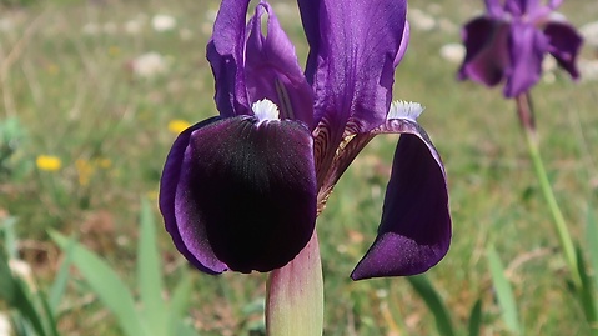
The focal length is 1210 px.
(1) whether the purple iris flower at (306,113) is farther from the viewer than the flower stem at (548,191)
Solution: no
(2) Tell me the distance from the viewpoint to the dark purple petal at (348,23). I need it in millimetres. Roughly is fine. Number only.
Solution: 288
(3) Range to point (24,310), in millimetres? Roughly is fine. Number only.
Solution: 501
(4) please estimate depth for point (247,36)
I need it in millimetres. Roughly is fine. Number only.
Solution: 289
